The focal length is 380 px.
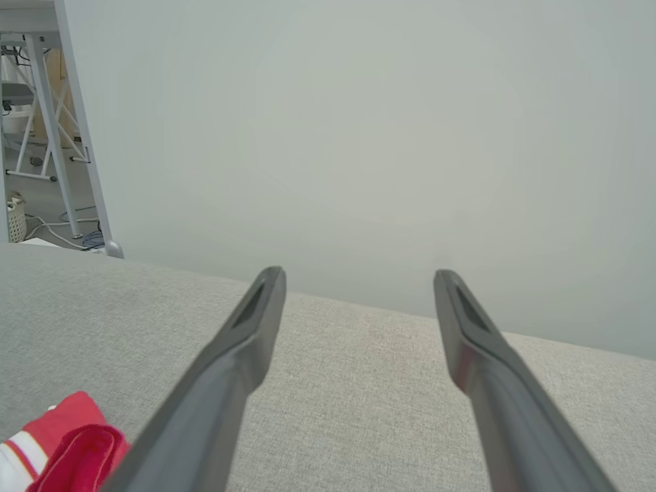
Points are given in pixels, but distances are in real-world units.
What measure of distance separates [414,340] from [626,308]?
0.395 meters

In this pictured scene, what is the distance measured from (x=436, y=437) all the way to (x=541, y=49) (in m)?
0.478

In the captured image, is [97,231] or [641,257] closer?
[641,257]

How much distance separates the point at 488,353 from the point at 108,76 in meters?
0.853

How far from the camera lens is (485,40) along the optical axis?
47.8 cm

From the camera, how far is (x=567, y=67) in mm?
458

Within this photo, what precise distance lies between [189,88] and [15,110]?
3.159 m

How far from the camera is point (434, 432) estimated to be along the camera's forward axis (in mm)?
288

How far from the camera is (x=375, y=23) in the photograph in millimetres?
518

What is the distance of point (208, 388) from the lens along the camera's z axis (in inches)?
2.81

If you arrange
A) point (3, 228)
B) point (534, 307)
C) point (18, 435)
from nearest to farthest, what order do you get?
point (18, 435) → point (534, 307) → point (3, 228)

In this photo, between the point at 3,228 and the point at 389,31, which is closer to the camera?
the point at 389,31

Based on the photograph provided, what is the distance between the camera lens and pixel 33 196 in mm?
1996

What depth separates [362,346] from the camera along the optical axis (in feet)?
1.259

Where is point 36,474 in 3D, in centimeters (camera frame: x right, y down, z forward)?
(-18.3, 14.3, 23.3)

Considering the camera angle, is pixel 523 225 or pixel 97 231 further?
pixel 97 231

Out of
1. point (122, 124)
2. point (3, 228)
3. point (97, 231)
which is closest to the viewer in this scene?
point (122, 124)

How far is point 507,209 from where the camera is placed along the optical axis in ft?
1.818

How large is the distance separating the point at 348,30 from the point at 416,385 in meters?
0.485

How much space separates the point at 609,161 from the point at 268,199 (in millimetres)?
538

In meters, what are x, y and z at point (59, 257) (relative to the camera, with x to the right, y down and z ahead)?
(-0.401, 0.017, 0.567)

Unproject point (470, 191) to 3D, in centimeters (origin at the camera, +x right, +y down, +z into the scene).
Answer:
(21.9, -8.3, 56.4)

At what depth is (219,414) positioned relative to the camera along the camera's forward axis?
2.73 inches
